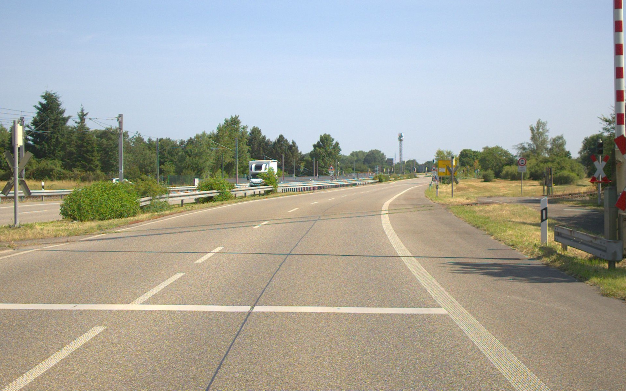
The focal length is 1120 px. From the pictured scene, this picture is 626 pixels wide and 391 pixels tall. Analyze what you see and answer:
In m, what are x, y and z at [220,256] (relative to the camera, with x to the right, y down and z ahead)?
(-1.62, 1.17, 20.13)

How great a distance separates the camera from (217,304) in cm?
1305

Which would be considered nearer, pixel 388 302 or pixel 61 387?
pixel 61 387

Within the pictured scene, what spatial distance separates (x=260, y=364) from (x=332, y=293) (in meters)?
5.33

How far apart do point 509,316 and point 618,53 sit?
27.7 ft

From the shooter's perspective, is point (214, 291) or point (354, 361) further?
point (214, 291)

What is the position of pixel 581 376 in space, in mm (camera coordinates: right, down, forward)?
(2087, 1419, 8611)

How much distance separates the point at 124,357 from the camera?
9.23m

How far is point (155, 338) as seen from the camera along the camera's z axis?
34.2 ft

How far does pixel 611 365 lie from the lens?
9.11 meters

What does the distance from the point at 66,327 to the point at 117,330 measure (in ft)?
1.82

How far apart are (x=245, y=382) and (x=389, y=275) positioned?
8.75 meters

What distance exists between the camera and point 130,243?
24.4 meters

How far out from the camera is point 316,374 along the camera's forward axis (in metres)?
8.57

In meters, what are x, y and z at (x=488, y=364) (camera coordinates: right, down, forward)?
(1.46, 1.41, 9.15)

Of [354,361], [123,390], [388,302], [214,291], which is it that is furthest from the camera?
[214,291]

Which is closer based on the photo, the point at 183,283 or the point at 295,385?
the point at 295,385

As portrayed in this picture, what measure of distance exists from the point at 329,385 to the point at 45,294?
6754mm

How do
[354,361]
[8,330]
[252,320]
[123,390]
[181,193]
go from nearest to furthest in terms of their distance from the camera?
1. [123,390]
2. [354,361]
3. [8,330]
4. [252,320]
5. [181,193]

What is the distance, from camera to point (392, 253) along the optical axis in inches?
841

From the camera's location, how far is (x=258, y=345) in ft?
32.7

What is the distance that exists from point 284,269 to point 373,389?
32.0ft

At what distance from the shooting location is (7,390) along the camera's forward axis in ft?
25.7
